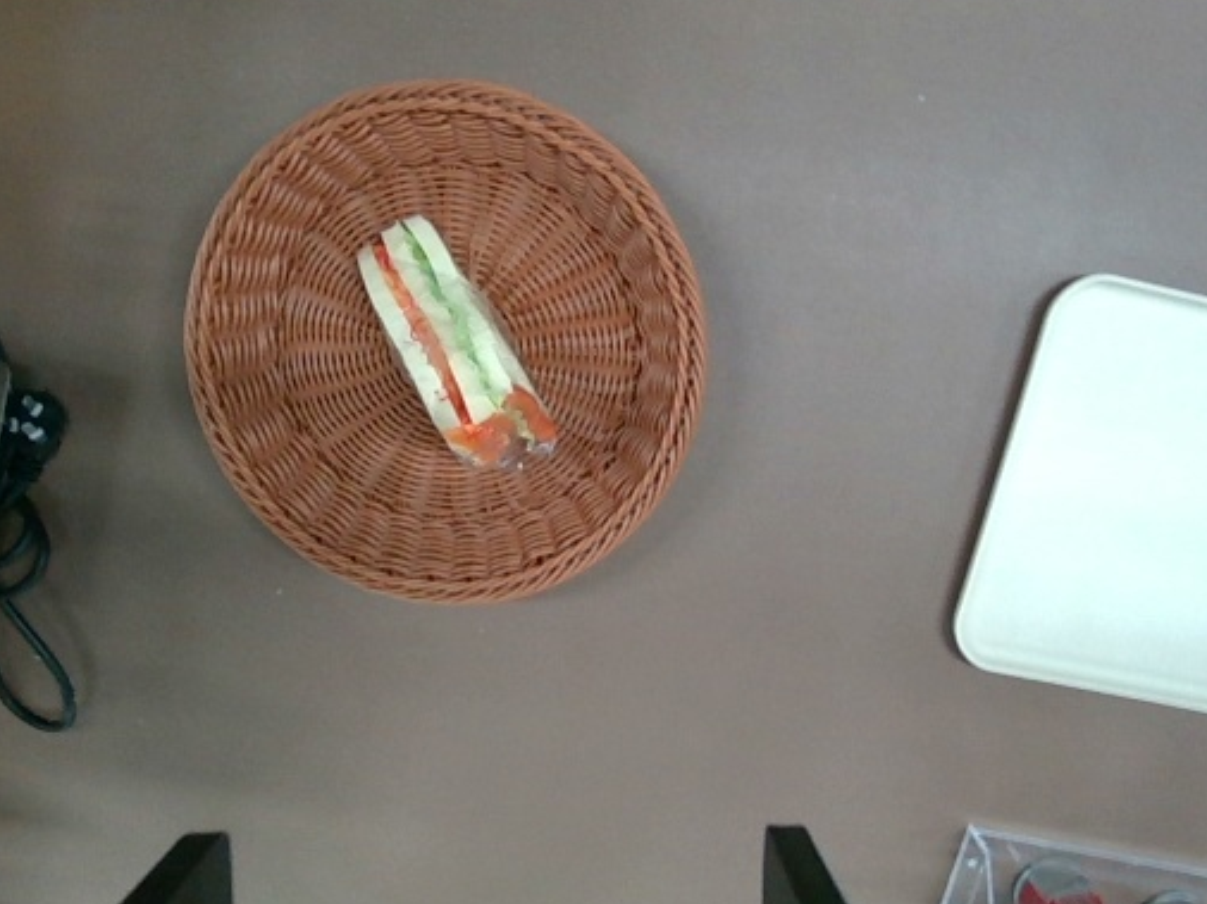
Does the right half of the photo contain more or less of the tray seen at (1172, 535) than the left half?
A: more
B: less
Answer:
A
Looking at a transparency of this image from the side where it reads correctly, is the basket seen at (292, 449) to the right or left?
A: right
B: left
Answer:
B
